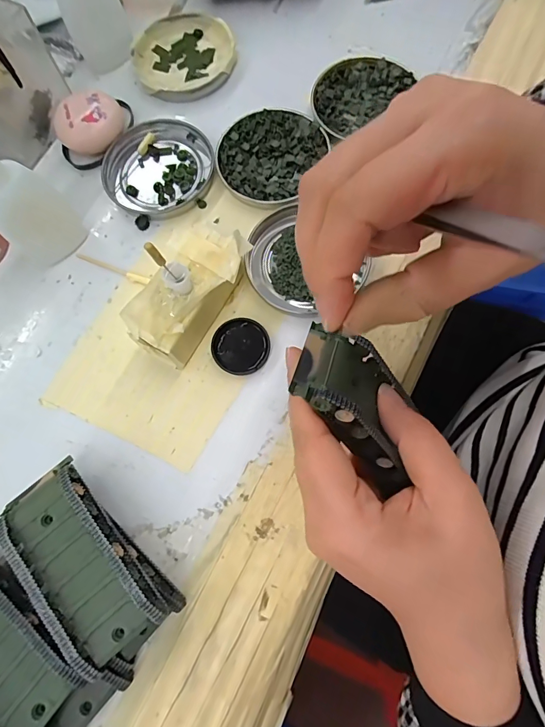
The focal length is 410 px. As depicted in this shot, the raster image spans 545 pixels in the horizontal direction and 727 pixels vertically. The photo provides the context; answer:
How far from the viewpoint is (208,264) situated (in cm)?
23.8

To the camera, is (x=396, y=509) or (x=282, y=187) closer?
(x=396, y=509)

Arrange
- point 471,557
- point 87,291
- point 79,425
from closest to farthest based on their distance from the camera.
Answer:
point 471,557 < point 79,425 < point 87,291

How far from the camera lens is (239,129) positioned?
29.5cm

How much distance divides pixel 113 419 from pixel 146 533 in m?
0.07

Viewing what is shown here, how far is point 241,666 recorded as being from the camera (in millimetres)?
206

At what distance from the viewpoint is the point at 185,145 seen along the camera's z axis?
0.985 feet

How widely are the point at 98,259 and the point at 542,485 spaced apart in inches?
11.62

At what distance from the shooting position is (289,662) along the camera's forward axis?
8.47 inches

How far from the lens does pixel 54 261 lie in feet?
0.93

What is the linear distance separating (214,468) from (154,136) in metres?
0.25

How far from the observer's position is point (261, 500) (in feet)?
0.76

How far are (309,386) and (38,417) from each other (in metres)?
0.18

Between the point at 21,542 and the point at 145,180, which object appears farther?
the point at 145,180

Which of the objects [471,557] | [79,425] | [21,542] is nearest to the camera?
[471,557]

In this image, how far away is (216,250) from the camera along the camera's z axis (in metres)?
0.24

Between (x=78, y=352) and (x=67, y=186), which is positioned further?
(x=67, y=186)

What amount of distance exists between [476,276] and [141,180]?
25.1 centimetres

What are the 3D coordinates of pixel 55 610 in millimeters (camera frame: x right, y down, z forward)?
(-104, 119, 195)

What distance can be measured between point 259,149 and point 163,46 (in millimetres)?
137

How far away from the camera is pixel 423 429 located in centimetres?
18.3

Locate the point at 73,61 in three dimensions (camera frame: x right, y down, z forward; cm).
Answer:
(-16.0, -24.3, 32.6)

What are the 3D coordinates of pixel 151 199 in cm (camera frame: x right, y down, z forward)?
(-8.7, -11.7, 29.0)
